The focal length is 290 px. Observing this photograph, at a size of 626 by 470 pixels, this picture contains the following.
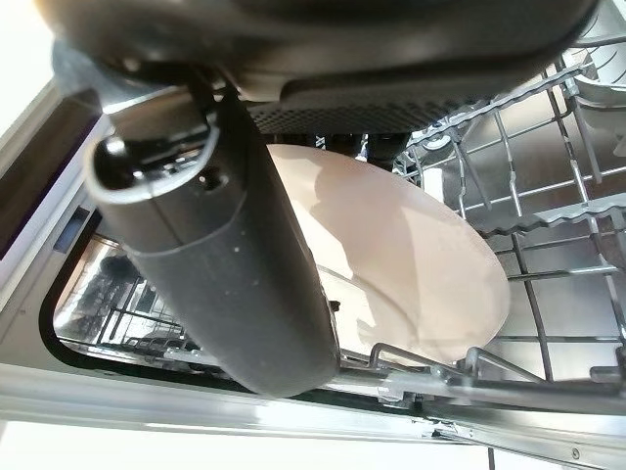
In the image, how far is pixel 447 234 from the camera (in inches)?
4.78

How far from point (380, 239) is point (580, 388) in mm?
74

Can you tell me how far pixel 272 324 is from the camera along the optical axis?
0.07m

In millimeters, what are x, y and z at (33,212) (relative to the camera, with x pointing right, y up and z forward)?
(-165, 20, 176)

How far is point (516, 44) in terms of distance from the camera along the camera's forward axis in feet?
0.15

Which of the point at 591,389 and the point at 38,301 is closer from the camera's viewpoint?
the point at 591,389

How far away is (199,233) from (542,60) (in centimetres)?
6.5

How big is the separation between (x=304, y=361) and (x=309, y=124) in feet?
0.21

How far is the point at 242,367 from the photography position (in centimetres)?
7.8

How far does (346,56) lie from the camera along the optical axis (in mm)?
48

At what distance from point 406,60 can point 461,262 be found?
3.92 inches

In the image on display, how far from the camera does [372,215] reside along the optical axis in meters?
0.12

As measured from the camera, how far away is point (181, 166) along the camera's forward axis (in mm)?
50

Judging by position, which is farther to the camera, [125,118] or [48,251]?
[48,251]

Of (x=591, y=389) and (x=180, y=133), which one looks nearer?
(x=180, y=133)

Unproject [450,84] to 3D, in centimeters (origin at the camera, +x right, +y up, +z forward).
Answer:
(2.5, 2.9, 5.3)

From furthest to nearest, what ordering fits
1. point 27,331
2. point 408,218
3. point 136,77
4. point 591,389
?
1. point 27,331
2. point 408,218
3. point 591,389
4. point 136,77

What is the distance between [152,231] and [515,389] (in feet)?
0.34

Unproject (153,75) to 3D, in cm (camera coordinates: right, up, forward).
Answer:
(-2.6, 2.8, 4.9)

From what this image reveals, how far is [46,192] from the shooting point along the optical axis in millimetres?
182

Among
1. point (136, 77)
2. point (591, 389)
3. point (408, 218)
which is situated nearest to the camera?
point (136, 77)

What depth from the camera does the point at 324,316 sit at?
0.08 meters
